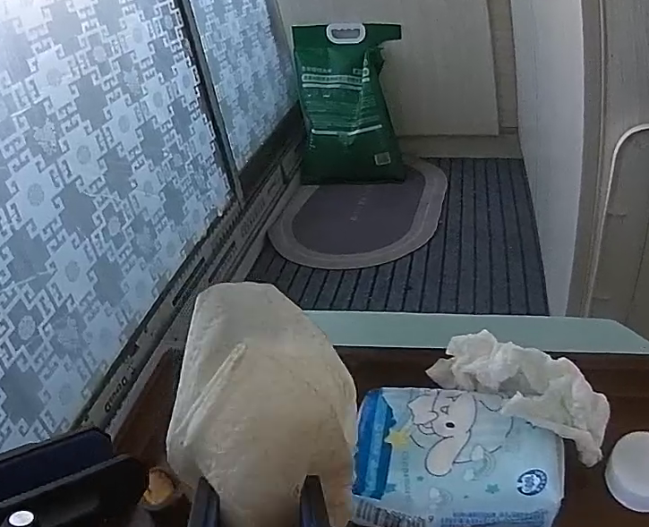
distance camera to the spot at pixel (81, 507) (cm)	13.1
depth excess of the spot at pixel (319, 48) over the spot at pixel (562, 305) (cm)	66.3
3D dist the spot at pixel (81, 507) to the spot at pixel (562, 305) (cm)	65.9
range the spot at pixel (419, 79) to the spot at pixel (468, 22) (cm)	20.5
the spot at pixel (542, 216) camera distance (cm)	95.3
camera-to-spot at pixel (468, 22) distance (cm)	124.0
